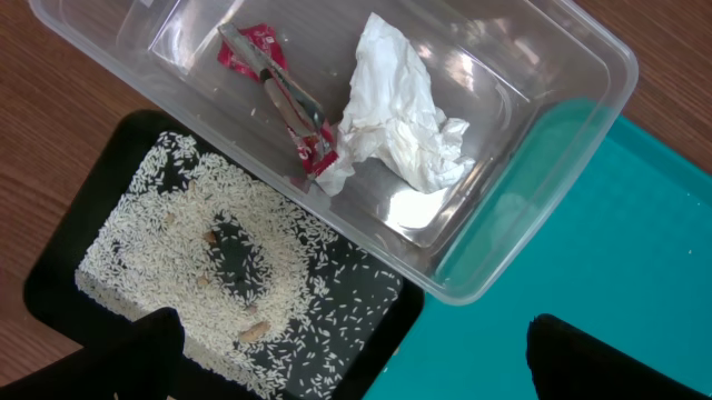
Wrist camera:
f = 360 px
If we only count the gripper's forward direction, how far is the black tray near [60, 306] from the fingertips, in centimetres?
Answer:
Something like 15.3 cm.
What's the sideways correction so the jaws line up with the black tray near [60, 306], in centimetres?
Answer:
Looks like 24.2 cm left.
